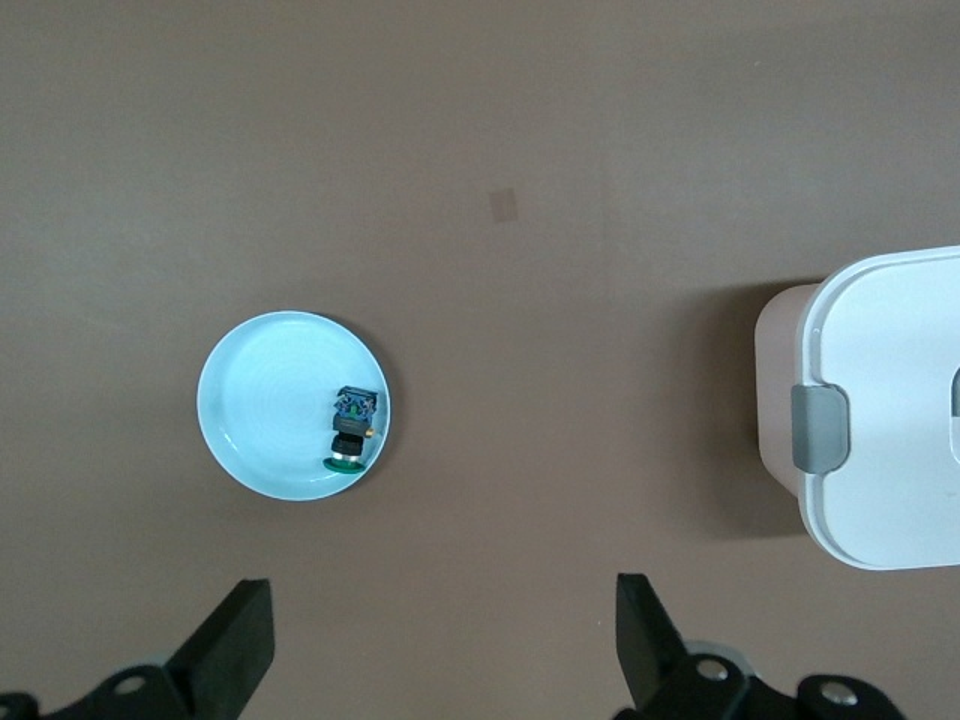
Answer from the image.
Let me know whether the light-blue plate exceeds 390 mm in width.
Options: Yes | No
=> No
